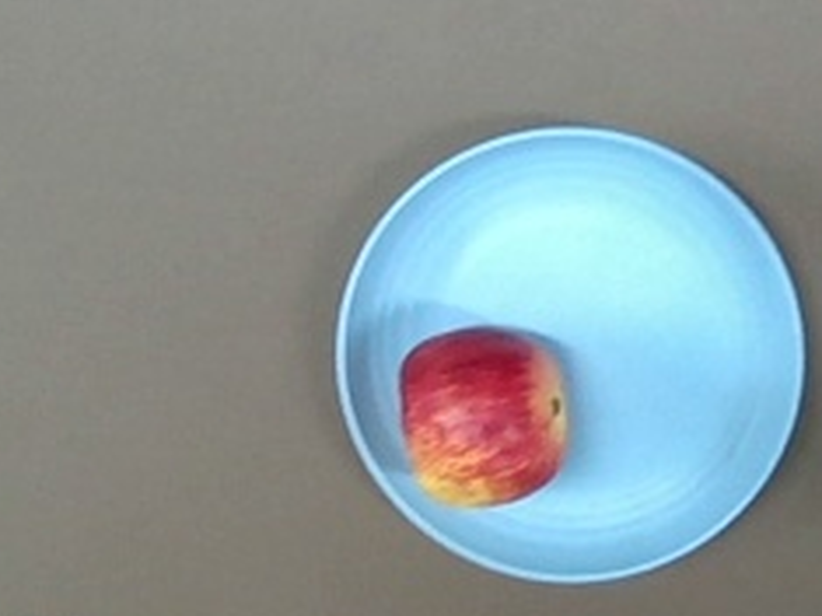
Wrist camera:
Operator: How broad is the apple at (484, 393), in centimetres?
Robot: Approximately 6.7 centimetres
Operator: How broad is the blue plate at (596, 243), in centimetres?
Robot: Approximately 20.1 centimetres
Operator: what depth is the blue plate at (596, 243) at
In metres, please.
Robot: Approximately 0.592 metres
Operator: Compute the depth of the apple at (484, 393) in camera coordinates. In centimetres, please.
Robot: Approximately 54.1 centimetres
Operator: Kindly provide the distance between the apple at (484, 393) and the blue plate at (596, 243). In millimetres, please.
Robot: Approximately 90 millimetres
